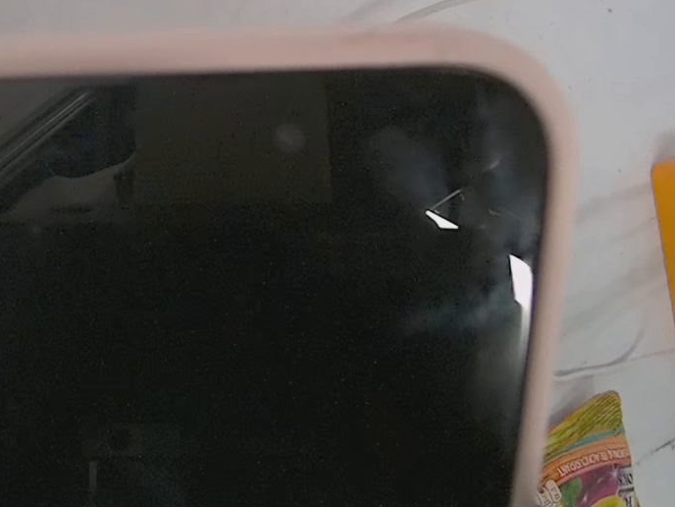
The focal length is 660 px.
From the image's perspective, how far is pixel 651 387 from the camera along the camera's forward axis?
0.620 metres

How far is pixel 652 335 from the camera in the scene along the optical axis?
621mm

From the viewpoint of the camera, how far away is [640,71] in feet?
1.999

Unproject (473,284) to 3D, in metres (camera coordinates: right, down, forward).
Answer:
(0.014, 0.003, 0.082)

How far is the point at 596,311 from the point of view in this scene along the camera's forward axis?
566 millimetres

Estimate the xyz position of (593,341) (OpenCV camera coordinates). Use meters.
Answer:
(0.183, 0.057, 0.564)

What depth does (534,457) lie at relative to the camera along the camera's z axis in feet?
0.295

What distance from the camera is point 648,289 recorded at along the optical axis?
0.618 metres

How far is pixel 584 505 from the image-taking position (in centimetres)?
49.3

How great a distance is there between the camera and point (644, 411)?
2.004 ft

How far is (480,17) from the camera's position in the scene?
46.8 cm
